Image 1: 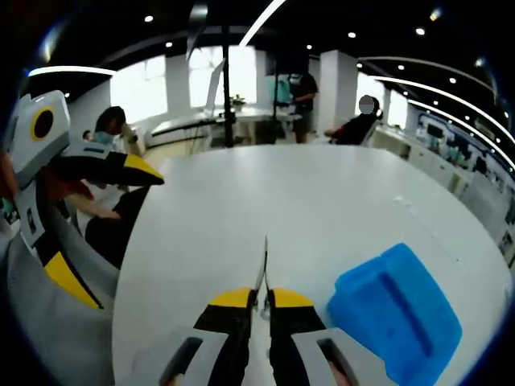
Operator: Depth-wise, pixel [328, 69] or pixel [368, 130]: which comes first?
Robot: pixel [368, 130]
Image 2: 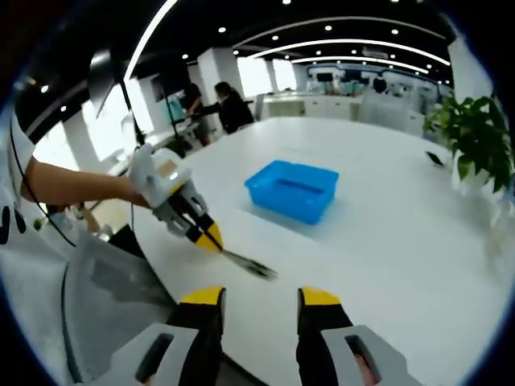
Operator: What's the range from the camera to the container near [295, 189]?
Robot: 0.39 m
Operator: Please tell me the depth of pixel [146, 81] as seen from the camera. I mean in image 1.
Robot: 2.64 m
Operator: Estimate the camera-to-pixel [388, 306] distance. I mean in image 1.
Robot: 0.13 m
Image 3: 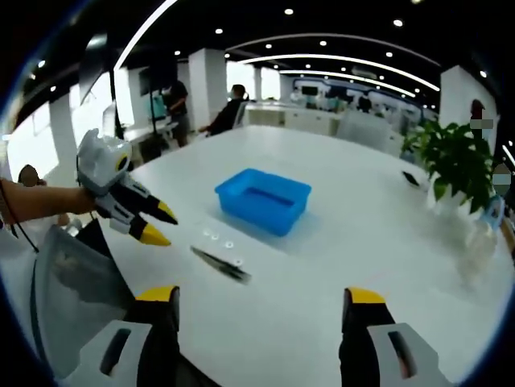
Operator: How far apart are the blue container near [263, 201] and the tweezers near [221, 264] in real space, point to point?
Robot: 0.18 m
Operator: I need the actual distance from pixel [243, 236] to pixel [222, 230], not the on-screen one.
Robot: 0.05 m
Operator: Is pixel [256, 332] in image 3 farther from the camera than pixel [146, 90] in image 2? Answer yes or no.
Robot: no
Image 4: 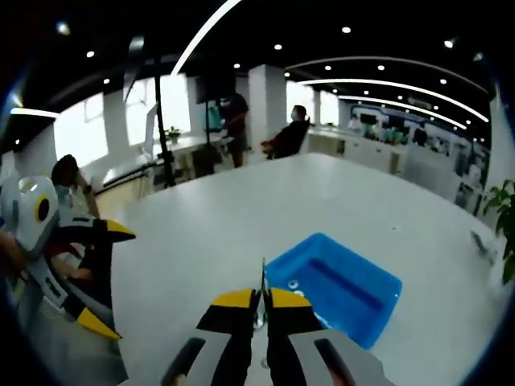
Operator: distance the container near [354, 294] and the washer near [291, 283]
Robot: 0.10 m
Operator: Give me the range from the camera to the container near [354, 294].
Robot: 0.21 m
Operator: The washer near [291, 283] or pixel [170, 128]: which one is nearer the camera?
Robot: the washer near [291, 283]
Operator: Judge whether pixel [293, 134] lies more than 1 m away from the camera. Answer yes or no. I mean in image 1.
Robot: yes
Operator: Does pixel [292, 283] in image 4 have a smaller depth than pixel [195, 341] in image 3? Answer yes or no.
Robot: no
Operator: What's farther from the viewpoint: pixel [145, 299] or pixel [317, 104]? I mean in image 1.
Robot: pixel [317, 104]
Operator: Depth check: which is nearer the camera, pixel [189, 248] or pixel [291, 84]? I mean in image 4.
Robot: pixel [189, 248]
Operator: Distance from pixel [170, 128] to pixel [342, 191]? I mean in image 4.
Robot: 3.01 m
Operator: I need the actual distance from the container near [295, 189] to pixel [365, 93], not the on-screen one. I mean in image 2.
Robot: 1.46 m
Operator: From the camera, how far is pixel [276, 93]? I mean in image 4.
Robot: 3.33 m
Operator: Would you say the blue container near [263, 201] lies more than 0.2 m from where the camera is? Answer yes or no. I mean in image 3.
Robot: yes
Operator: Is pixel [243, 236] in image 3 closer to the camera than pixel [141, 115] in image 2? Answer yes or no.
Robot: yes
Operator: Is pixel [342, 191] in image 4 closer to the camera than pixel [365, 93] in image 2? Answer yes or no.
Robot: yes
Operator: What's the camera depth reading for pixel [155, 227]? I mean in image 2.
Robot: 0.39 m
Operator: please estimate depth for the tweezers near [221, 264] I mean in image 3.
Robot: 0.26 m
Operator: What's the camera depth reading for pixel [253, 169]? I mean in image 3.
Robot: 0.41 m
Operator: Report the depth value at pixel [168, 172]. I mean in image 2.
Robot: 0.19 m
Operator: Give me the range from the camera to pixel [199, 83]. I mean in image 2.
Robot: 3.52 m
